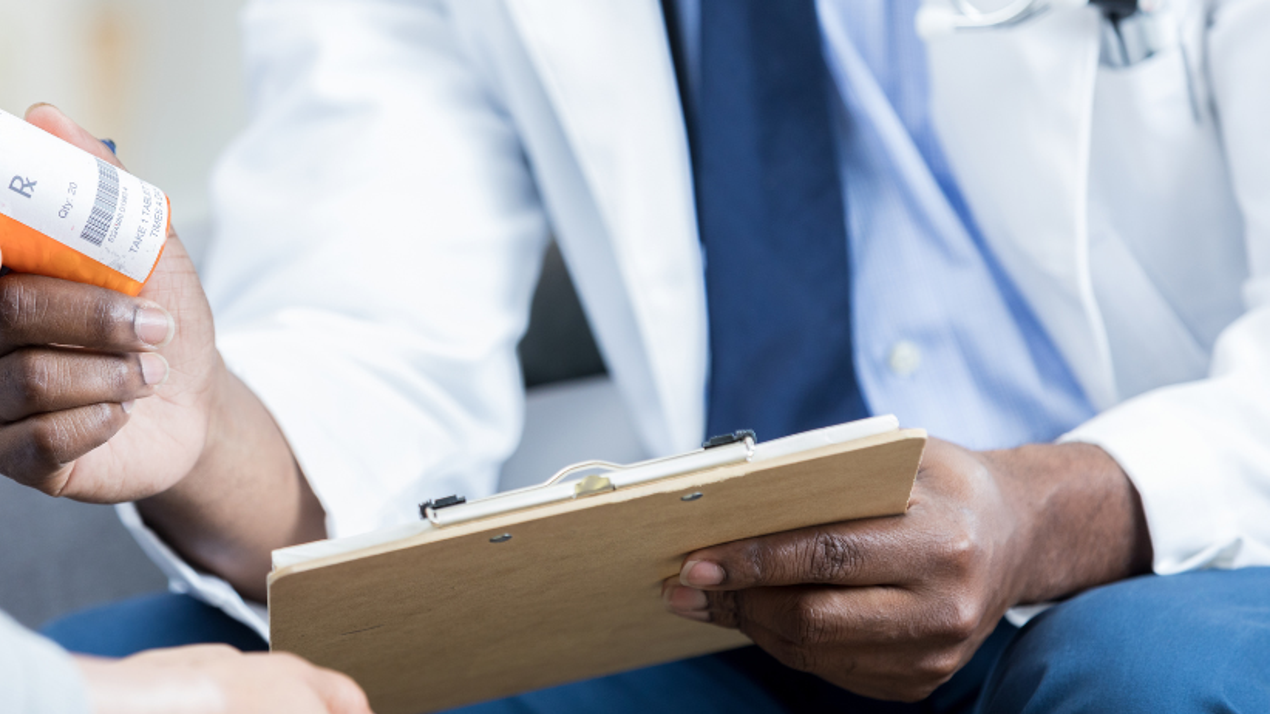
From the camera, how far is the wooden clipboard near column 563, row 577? Estimated at 41.5 centimetres.
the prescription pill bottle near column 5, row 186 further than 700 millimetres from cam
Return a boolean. false
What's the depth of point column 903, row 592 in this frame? Around 45.4 centimetres.
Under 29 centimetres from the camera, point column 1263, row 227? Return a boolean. false
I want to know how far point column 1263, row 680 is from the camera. 42.0 centimetres.
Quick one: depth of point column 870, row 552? Roughly 43.8 centimetres.
